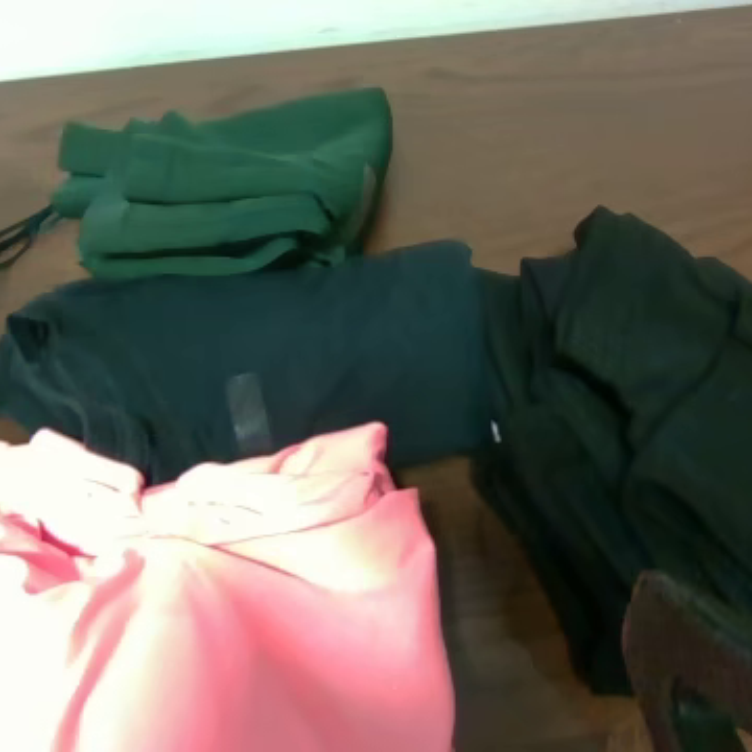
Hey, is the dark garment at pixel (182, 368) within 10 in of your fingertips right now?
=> Yes
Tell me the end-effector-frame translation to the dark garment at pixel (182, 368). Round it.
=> 4 cm to the left, 4 cm down, 17 cm forward
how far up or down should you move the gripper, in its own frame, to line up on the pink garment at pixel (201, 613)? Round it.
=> 7 cm down
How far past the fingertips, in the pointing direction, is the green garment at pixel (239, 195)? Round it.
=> 23 cm
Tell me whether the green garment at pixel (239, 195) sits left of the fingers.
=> Yes
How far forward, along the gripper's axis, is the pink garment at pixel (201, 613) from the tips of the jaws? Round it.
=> 7 cm
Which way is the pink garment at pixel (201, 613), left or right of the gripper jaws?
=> Left
